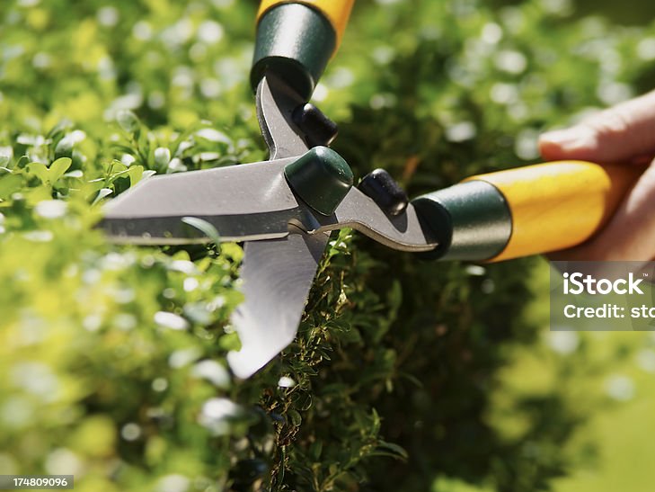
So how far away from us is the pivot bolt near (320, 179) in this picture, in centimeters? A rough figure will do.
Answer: 75
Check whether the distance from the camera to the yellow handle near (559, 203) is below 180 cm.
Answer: yes
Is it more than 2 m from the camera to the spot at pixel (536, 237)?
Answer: no
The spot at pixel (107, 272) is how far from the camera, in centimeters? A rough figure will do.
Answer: 64
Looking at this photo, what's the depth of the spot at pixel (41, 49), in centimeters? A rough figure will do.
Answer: 103
